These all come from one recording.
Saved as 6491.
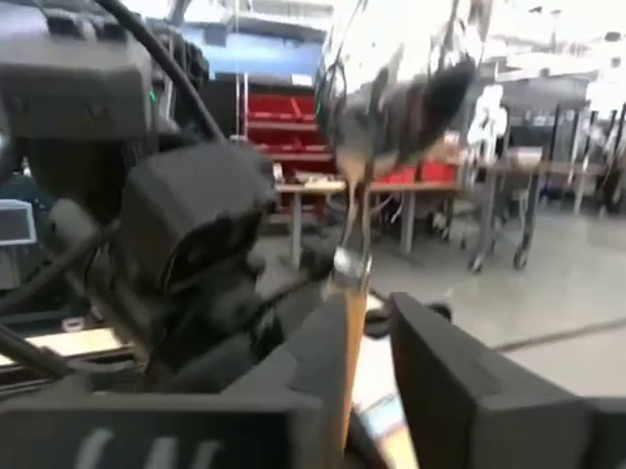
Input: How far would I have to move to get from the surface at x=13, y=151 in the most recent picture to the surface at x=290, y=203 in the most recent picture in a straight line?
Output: 3.50 meters
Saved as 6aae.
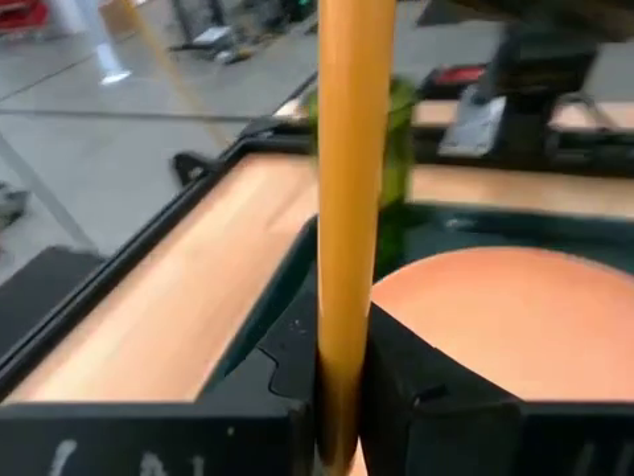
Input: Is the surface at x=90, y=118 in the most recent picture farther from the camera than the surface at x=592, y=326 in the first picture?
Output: yep
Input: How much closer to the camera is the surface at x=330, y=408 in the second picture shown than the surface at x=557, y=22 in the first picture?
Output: 4.34 meters
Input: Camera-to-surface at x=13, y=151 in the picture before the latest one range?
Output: 0.17 meters
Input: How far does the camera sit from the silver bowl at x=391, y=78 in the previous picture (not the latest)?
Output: 0.09 meters
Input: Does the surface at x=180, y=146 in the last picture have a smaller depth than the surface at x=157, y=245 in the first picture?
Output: nope
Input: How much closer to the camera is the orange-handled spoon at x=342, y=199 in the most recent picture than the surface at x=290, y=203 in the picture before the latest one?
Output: 3.60 meters
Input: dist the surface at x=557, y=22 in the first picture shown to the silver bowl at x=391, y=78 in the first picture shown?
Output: 5.53 meters
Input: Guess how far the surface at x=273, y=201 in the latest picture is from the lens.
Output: 0.53 meters
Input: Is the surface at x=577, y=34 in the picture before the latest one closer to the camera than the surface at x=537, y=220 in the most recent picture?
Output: nope
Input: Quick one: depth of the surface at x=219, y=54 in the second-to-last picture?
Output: 4.72 meters
